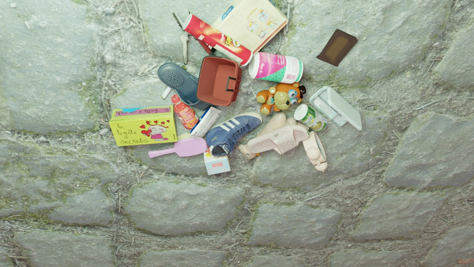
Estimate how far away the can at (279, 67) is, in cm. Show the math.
Edge pixels: (248, 64), (302, 72)
Physical size ≈ 18.1 cm
Size in pixels = √((302 − 248)² + (72 − 64)²) = 55 px
Focal length ≈ 340 px
Distance = focal length × physical size ÷ size in pixels = 340 × 18.1 ÷ 55 = 111.9 cm
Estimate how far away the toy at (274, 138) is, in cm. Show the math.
Edge pixels: (247, 158), (294, 118)
Physical size ≈ 24.6 cm
Size in pixels = √((294 − 247)² + (158 − 118)²) = 62 px
Distance = focal length × physical size ÷ size in pixels = 340 × 24.6 ÷ 62 = 134.9 cm
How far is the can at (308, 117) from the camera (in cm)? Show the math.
Edge pixels: (296, 109), (326, 126)
Physical size ≈ 13.3 cm
Size in pixels = √((326 − 296)² + (126 − 109)²) = 34 px
Distance = focal length × physical size ÷ size in pixels = 340 × 13.3 ÷ 34 = 133.0 cm
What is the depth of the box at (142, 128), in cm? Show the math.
Edge pixels: (110, 128), (175, 123)
Physical size ≈ 23.3 cm
Size in pixels = √((175 − 110)² + (128 − 123)²) = 65 px
Distance = focal length × physical size ÷ size in pixels = 340 × 23.3 ÷ 65 = 121.9 cm
